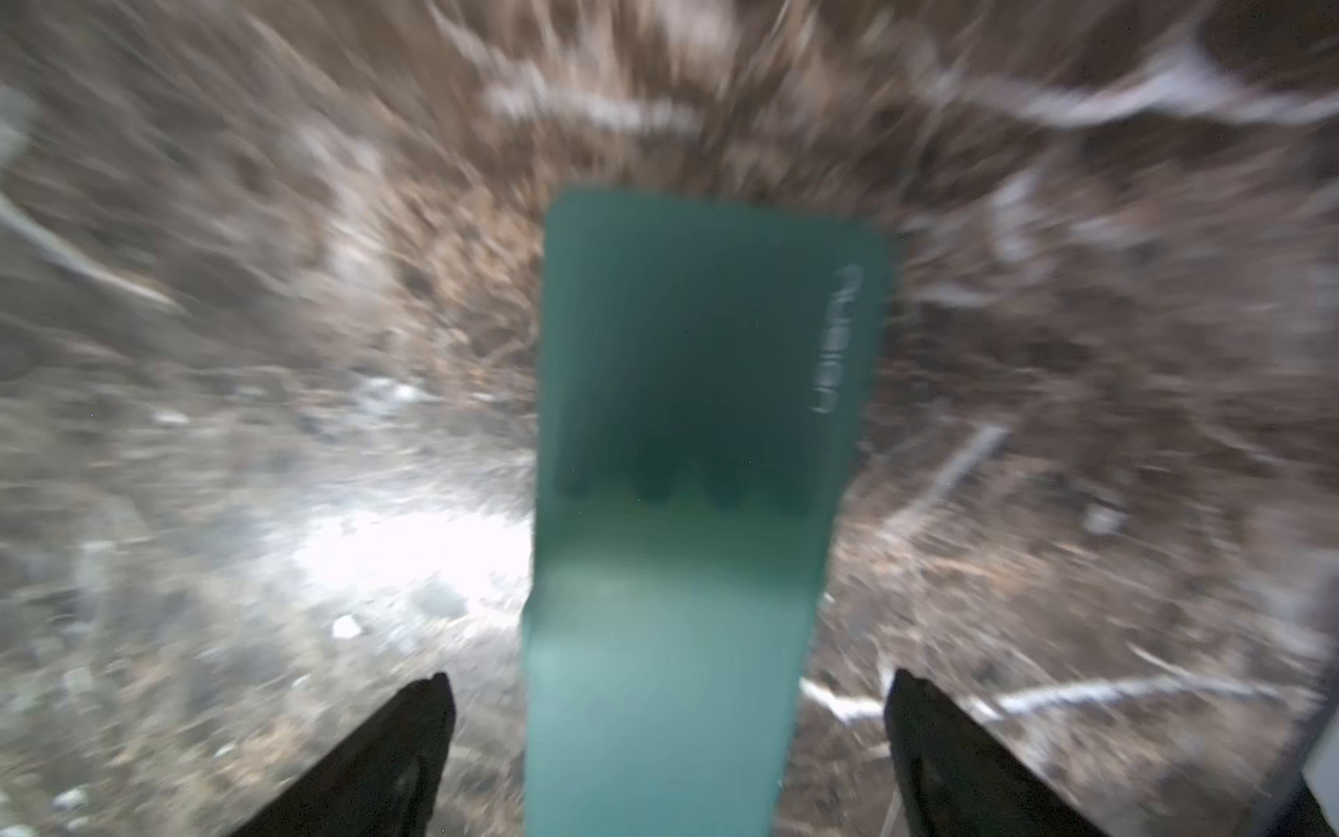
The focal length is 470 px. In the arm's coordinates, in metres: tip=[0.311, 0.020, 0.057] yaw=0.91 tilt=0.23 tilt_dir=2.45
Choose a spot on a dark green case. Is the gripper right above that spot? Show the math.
Dark green case: pixel (713, 309)
Where the gripper would land: (664, 631)
Error right in the picture ≈ 0.010 m
Error up in the picture ≈ 0.071 m
Picture right, in the arm's axes = (cos(yaw), sin(yaw)) = (cos(0.91), sin(0.91)) = (0.614, 0.790)
Picture up, in the arm's axes = (-sin(yaw), cos(yaw)) = (-0.790, 0.614)
Move = error right × picture right + error up × picture up = 0.010 × (0.614, 0.790) + 0.071 × (-0.790, 0.614) = (-0.050, 0.051) m
New position = tip + move = (0.311, 0.020) + (-0.050, 0.051) = (0.261, 0.071) m
Length of the move = √((-0.050)² + 0.051²) = 0.071 m
Lined up (within 0.02 m)? 0.071 ≥ 0.02, so no
